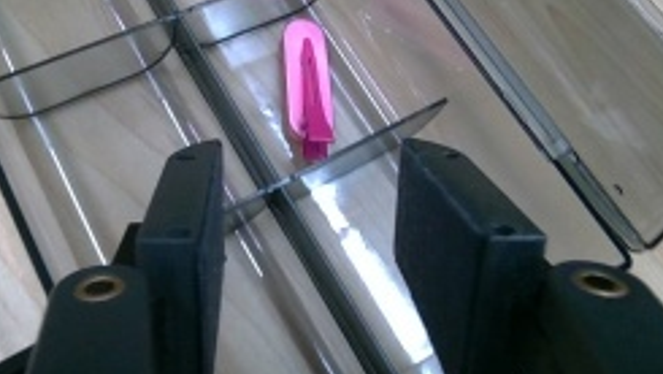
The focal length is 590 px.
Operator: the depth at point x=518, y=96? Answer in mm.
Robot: It's 162 mm away.
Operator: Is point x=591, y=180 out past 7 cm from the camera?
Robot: Yep
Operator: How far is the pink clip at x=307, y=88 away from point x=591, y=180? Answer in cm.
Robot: Just about 8.4 cm.
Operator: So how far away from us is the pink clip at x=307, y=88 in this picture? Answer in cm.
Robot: About 18.7 cm from the camera.
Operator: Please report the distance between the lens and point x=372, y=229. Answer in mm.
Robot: 186 mm from the camera.
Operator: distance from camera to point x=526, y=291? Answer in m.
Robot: The depth is 0.076 m.
